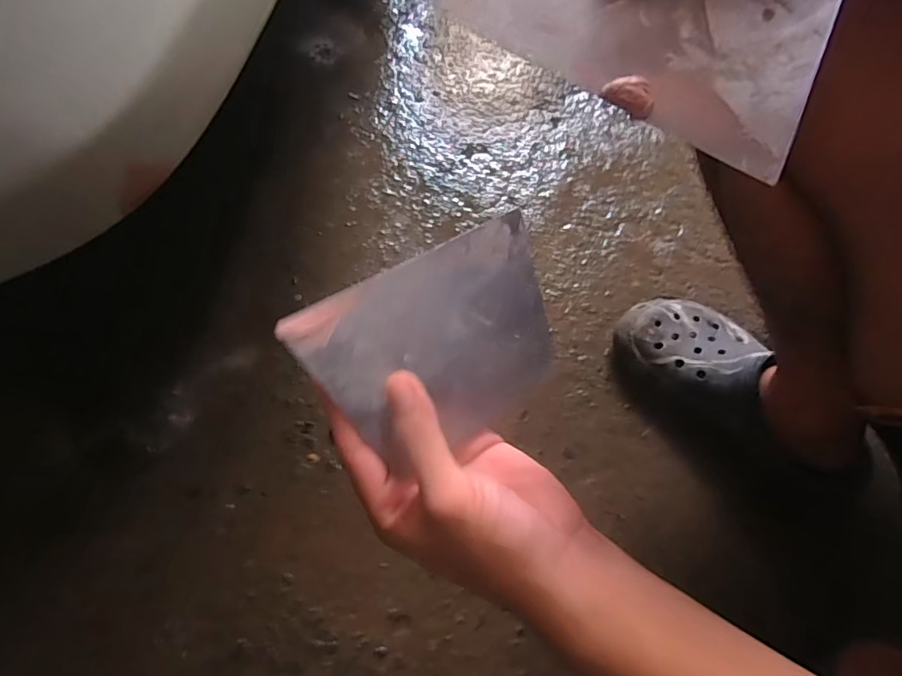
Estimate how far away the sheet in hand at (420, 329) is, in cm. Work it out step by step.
Edge pixels: (281, 343), (525, 226)
Actual size: about 14.2 cm
Size in the image = sqrt((525 - 281)^2 + (343 - 226)^2) = 271 px
Focal length: about 500 px
Depth = focal length * actual size / size in the image = 500 * 14.2 / 271 = 26.2 cm
